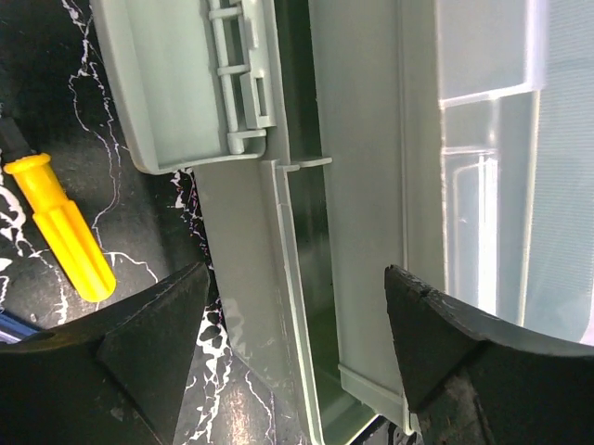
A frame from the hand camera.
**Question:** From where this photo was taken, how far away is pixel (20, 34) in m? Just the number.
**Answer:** 0.171

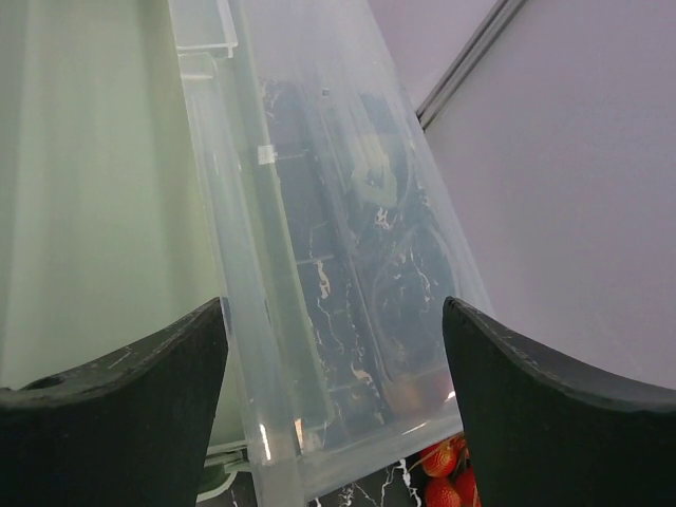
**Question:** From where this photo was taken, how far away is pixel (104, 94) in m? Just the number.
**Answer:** 0.287

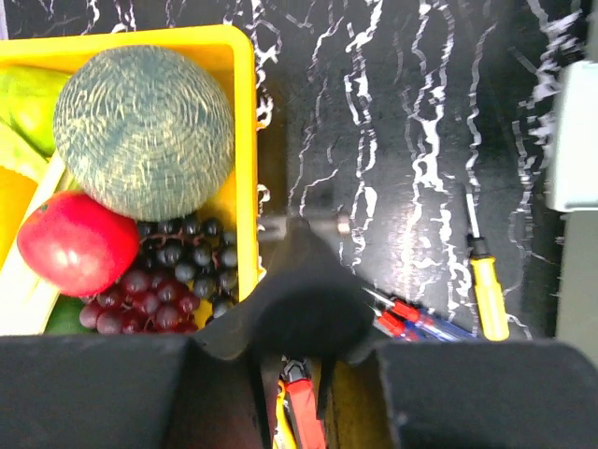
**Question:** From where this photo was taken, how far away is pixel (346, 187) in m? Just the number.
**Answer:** 0.336

